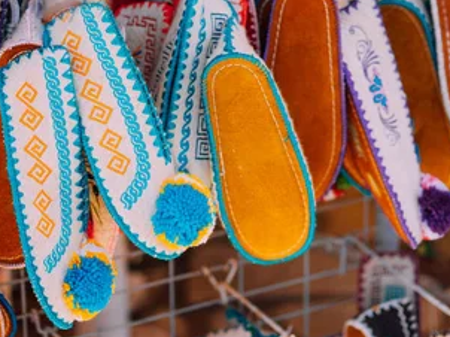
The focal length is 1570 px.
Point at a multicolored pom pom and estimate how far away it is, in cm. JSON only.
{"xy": [184, 212], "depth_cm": 138.3}
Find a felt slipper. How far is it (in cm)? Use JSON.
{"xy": [52, 187], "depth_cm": 137.8}
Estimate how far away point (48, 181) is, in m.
1.377
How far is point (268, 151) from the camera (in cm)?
143.5
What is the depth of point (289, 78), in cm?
154.8
